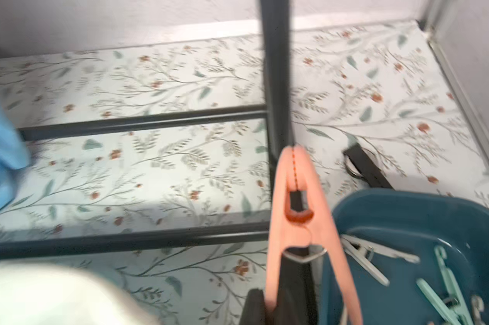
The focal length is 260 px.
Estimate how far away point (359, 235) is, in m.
0.284
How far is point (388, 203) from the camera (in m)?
0.254
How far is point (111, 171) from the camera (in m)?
0.360
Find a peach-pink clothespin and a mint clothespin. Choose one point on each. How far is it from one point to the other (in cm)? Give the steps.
Peach-pink clothespin: at (291, 175), depth ≈ 10.7 cm
Mint clothespin: at (456, 313), depth ≈ 23.5 cm
Difference across the image ≈ 20.4 cm
Depth difference = 23.5 − 10.7 = 12.8 cm
Distance = √(difference across the image² + depth difference²) = √(20.4² + 12.8²) = 24.1 cm
